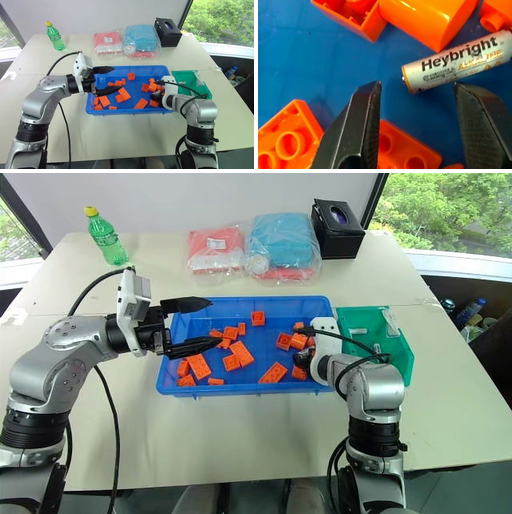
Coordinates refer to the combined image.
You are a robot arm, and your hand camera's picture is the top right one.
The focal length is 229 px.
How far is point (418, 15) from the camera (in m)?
0.09
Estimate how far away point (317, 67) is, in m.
0.13
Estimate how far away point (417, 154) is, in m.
0.10
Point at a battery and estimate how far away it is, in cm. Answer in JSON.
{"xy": [460, 61], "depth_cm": 9.9}
